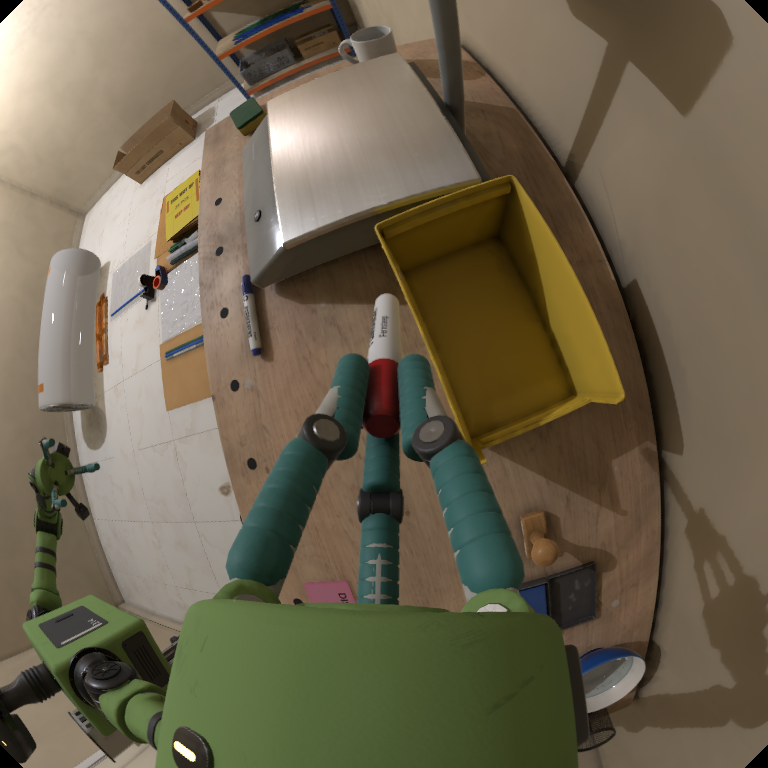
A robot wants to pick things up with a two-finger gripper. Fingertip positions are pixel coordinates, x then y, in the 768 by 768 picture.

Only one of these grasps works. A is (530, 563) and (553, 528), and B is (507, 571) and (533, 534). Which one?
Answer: A

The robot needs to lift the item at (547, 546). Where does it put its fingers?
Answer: [[521, 557], [560, 533]]

